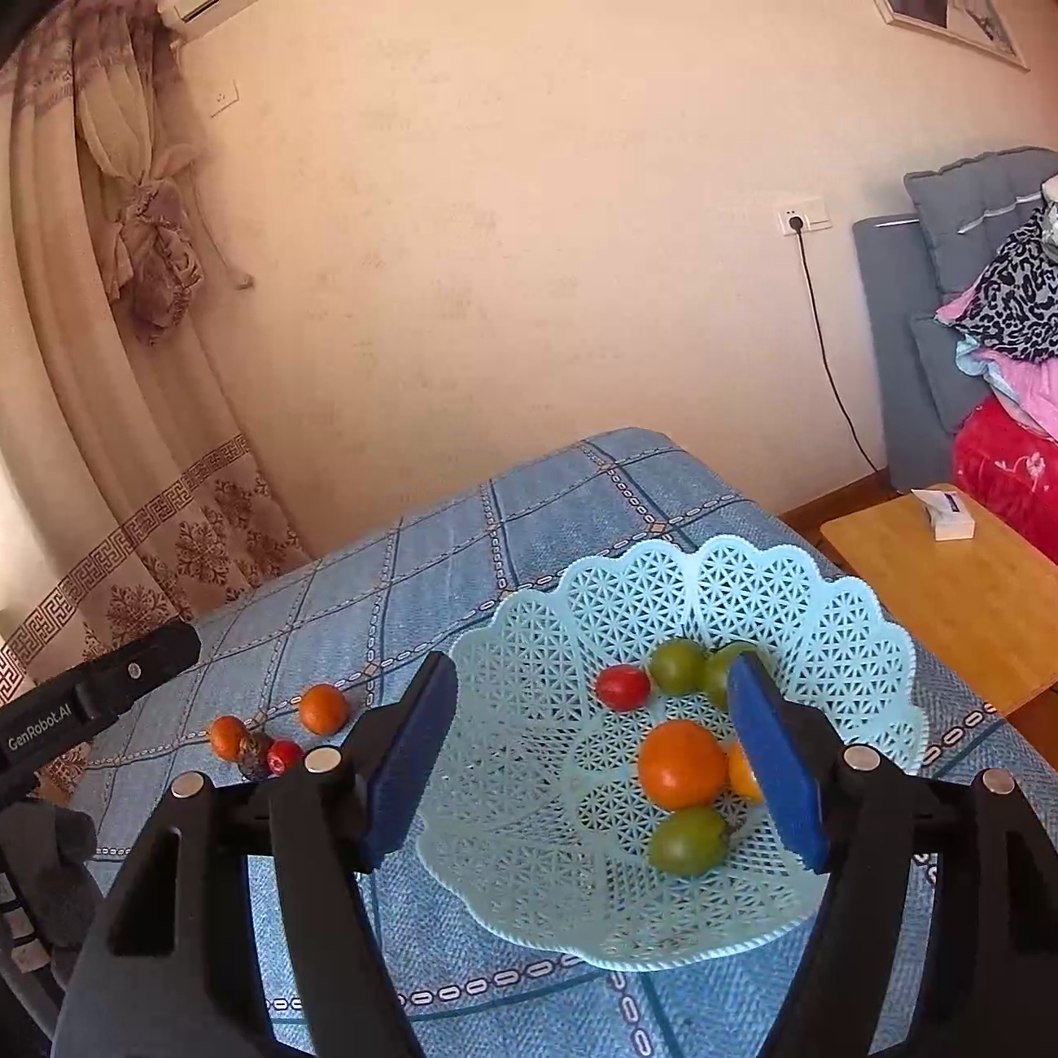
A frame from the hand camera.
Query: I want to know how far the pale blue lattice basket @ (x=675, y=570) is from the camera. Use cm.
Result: 27.6 cm
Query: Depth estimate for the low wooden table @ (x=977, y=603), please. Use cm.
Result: 67.3 cm
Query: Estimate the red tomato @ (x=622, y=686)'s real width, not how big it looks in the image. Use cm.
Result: 2.5 cm
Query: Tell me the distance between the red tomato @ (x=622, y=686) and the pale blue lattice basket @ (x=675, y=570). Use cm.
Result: 7.3 cm
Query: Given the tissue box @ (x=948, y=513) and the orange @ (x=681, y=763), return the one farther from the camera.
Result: the tissue box
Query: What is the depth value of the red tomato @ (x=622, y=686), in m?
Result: 0.239 m
